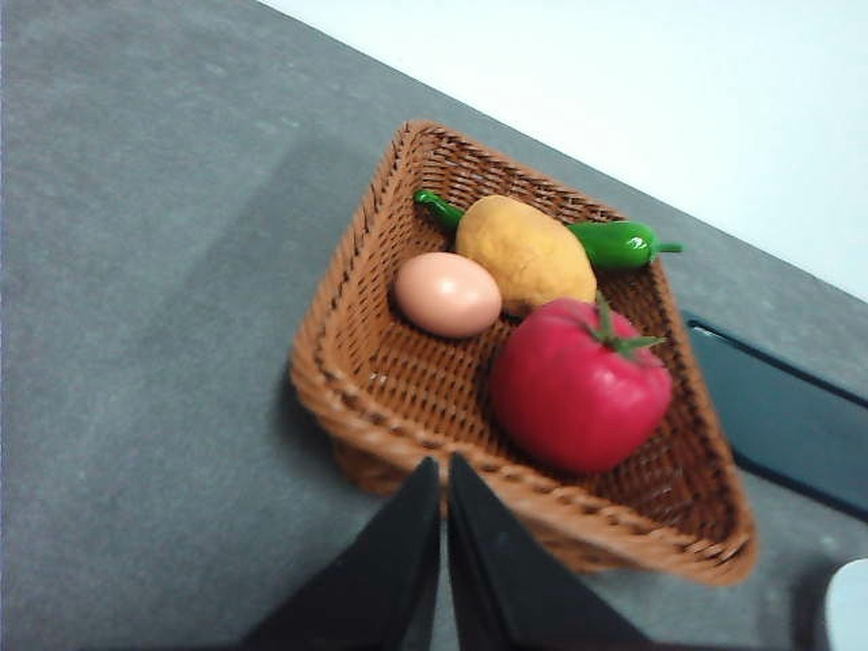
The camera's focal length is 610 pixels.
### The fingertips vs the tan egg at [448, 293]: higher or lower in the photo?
Lower.

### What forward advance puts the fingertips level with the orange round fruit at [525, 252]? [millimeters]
Roughly 232 millimeters.

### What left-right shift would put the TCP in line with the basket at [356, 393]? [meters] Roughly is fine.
Left by 0.03 meters.

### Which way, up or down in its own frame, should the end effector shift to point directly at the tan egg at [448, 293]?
Down.

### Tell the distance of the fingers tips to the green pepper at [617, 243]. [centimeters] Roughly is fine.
Roughly 31 centimeters.

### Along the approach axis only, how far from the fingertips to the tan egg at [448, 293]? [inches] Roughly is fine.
Roughly 8 inches.

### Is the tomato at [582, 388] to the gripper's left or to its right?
Right.

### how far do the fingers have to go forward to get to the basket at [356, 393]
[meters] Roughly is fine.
Roughly 0.08 meters.

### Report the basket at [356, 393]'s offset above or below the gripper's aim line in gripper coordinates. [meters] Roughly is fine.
Down by 0.02 meters.

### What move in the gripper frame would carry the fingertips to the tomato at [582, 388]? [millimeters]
Right by 57 millimeters; down by 43 millimeters; forward by 126 millimeters.

